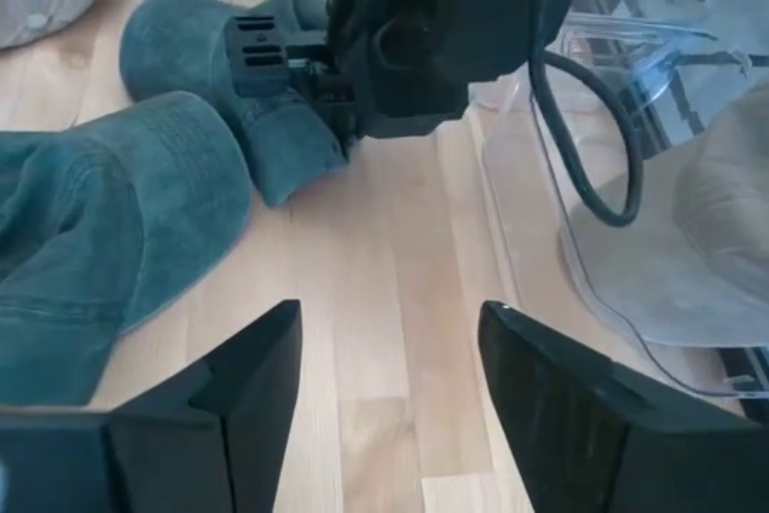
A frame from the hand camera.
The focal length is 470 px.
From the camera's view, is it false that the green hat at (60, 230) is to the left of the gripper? no
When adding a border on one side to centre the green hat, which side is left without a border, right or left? right
